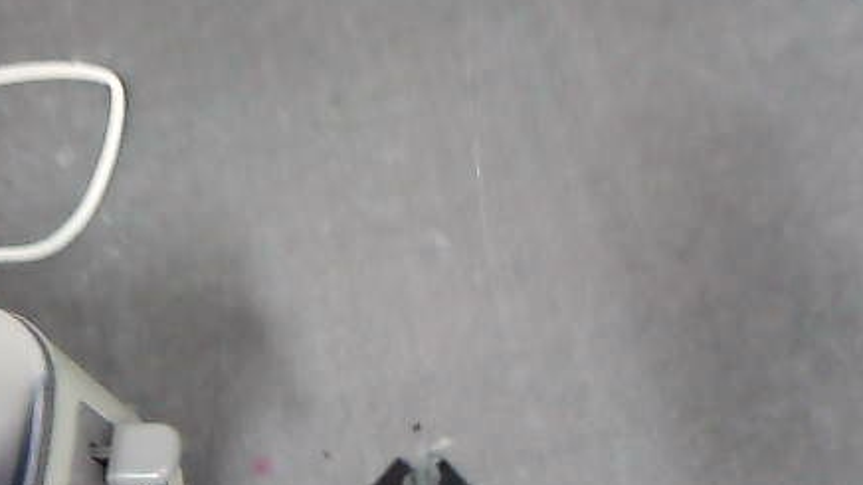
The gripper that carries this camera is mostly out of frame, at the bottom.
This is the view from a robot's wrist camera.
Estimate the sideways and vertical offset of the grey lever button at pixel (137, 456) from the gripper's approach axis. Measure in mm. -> Go 122 mm to the left and 118 mm down.
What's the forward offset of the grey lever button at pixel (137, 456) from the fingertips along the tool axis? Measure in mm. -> That'd be 204 mm.
